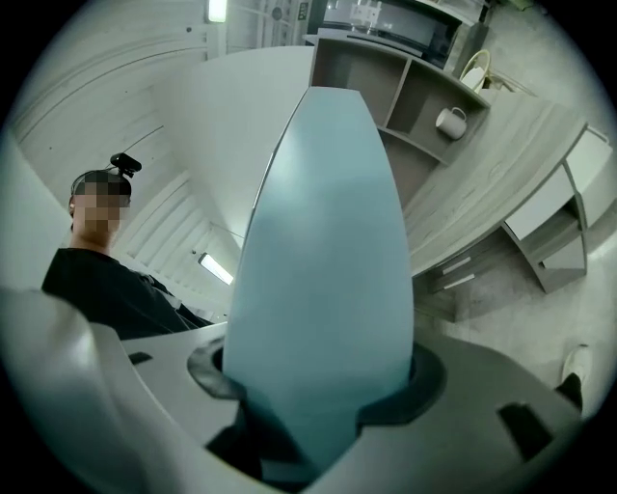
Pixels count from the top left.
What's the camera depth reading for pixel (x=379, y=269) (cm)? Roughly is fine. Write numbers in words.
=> Seven centimetres.
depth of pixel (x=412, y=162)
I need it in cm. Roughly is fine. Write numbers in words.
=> Fifty-two centimetres.
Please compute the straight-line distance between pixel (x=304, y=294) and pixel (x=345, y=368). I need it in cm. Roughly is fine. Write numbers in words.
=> Four centimetres.
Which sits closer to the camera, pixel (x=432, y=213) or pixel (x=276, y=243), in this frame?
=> Pixel (x=276, y=243).
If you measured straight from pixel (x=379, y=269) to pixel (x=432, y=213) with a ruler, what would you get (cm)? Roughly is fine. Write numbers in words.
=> Fifty-six centimetres.
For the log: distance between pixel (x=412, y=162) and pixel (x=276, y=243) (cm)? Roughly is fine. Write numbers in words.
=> Seventy-six centimetres.
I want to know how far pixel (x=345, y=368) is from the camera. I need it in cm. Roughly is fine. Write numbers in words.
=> Five centimetres.
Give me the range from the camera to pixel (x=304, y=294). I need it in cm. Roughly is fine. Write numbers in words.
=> Six centimetres.
